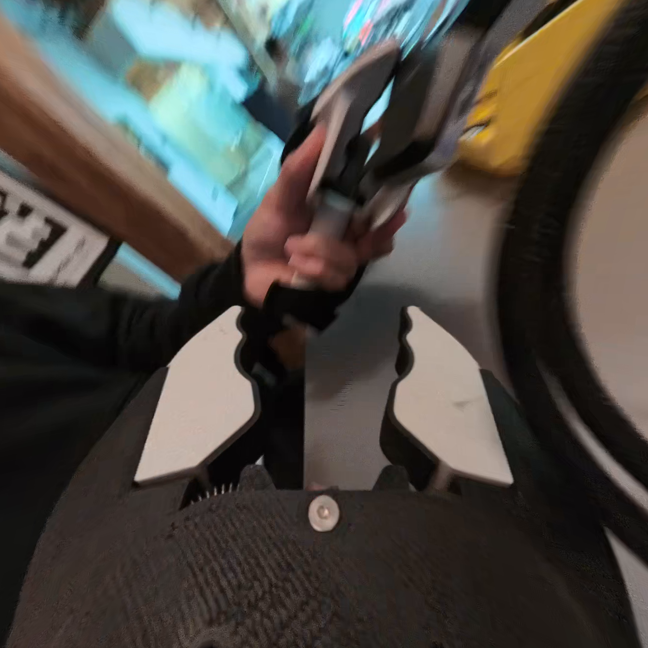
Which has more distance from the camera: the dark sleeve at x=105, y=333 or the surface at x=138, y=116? The surface at x=138, y=116.
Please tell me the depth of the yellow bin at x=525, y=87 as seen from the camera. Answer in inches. 8.3 in.
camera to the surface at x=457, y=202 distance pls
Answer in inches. 11.6 in.
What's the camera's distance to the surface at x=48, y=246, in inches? 22.1 in.
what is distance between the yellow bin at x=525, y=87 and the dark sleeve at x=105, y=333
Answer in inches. 18.4 in.
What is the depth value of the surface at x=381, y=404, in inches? 7.9 in.
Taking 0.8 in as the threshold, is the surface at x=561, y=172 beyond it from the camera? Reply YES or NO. YES.
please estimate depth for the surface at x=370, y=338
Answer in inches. 9.8 in.
